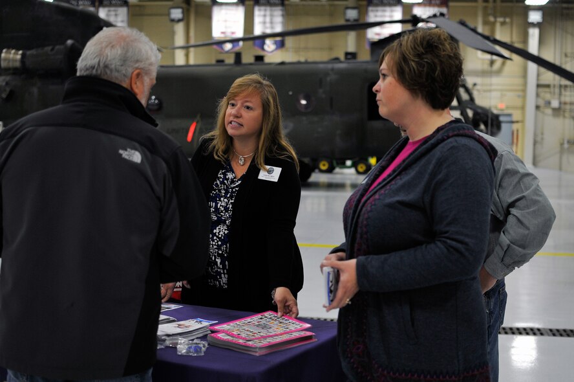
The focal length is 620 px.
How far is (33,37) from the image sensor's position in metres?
8.70

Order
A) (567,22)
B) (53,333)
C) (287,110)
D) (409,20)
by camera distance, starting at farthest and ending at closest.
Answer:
(567,22) → (287,110) → (409,20) → (53,333)

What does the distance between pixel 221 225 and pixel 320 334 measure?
760mm

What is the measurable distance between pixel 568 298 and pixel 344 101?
7.67 m

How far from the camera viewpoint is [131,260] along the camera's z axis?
1527mm

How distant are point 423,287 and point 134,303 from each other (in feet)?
2.42

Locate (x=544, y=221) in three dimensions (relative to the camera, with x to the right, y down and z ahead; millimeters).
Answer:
(850, 101, 2037)

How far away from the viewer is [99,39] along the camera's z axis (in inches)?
64.4

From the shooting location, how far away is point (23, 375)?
154 centimetres

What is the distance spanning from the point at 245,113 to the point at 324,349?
45.6 inches

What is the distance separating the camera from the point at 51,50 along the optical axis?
8.44m

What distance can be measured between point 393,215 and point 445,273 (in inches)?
7.7

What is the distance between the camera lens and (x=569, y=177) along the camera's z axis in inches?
758

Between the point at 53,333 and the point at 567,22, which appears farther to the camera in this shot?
the point at 567,22

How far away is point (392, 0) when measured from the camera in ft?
60.4

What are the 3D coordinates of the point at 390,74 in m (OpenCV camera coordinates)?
(0.28, -0.32, 1.69)

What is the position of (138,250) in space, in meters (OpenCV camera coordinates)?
(-0.37, 0.15, 1.54)

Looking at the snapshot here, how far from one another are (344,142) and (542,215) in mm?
10456

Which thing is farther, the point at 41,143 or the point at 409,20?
the point at 409,20

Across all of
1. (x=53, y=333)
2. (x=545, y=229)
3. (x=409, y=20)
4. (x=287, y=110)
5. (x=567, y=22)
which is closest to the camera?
(x=53, y=333)

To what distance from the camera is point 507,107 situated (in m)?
23.0

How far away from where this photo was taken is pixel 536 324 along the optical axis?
4418 millimetres
